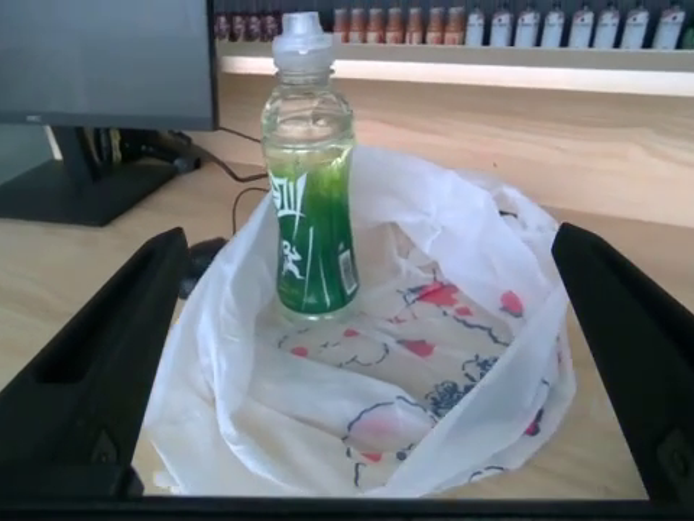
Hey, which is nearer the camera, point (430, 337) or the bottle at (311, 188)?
bottle at (311, 188)
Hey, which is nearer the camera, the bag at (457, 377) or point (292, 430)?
point (292, 430)
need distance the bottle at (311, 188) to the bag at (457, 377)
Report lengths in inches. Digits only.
6.7
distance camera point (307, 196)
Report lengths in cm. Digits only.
33.7
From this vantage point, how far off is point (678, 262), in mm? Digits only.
477
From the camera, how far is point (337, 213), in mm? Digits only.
356
